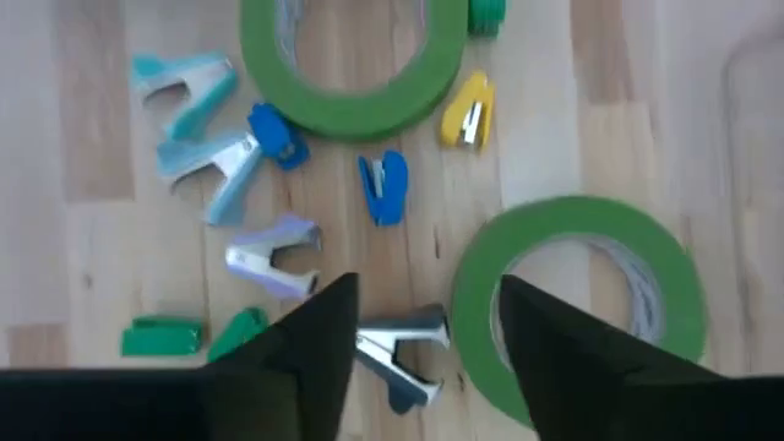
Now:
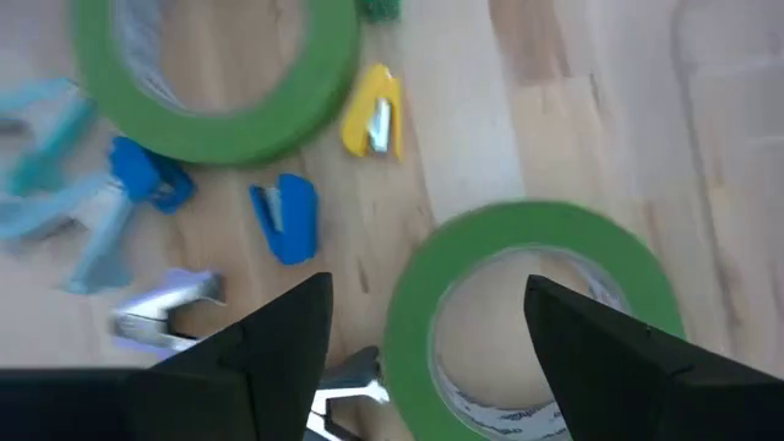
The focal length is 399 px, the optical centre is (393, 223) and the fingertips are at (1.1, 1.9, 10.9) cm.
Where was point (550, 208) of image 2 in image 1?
[602, 205]
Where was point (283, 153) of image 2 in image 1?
[389, 135]
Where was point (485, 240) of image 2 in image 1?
[547, 223]
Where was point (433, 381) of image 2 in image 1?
[492, 336]
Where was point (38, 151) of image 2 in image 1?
[194, 107]
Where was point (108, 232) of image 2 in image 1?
[239, 178]
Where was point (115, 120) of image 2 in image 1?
[260, 88]
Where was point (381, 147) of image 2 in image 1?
[470, 140]
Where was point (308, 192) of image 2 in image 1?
[407, 168]
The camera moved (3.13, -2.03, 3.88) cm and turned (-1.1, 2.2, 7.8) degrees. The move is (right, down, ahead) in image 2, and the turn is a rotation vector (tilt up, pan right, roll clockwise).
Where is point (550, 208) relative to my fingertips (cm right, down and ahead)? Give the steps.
In image 1: (602, 205)
Lens distortion: small
With the camera's turn undone = (602, 205) rotated by (1.1, -2.2, -7.8) degrees = (578, 171)
Disparity in y = 171 − 208 = -37 px
Pixels from centre = 171 − 223 = -52 px
Depth = (focal length × move down − pixels from centre × move ahead) / disparity = (399 × (-2.03) − (-52) × 3.88) / (-37) = (-809.97 − (-201.76)) / (-37) = -608.21 / (-37) = 16.4 cm
Right of the camera = (x − centre x) × depth / focal length = (550 − 393) × 16.4 / 399 = 6.5 cm
Down from the camera = (y − centre y) × depth / focal length = (208 − 223) × 16.4 / 399 = -0.6 cm
From the fingertips = (right, down, depth) − fingertips = (6.5, -0.6, 16.4) − (1.1, 1.9, 10.9) = (5.4, -2.5, 5.5) cm
Between the fingers? no
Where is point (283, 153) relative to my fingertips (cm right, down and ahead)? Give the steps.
In image 1: (389, 135)
Lens distortion: small
With the camera's turn undone = (389, 135) rotated by (1.1, -2.2, -7.8) degrees = (361, 129)
Disparity in x = 361 − 283 = 78 px
Pixels from centre = 361 − 393 = -32 px
Depth = (focal length × move right − pixels from centre × move ahead) / disparity = (399 × 3.13 − (-32) × 3.88) / 78 = (1248.87 − (-124.16)) / 78 = 1373.03 / 78 = 17.6 cm
Right of the camera = (x − centre x) × depth / focal length = (283 − 393) × 17.6 / 399 = -4.9 cm
Down from the camera = (y − centre y) × depth / focal length = (153 − 223) × 17.6 / 399 = -3.1 cm
From the fingertips = (right, down, depth) − fingertips = (-4.9, -3.1, 17.6) − (1.1, 1.9, 10.9) = (-6.0, -5.0, 6.7) cm
Between the fingers? no
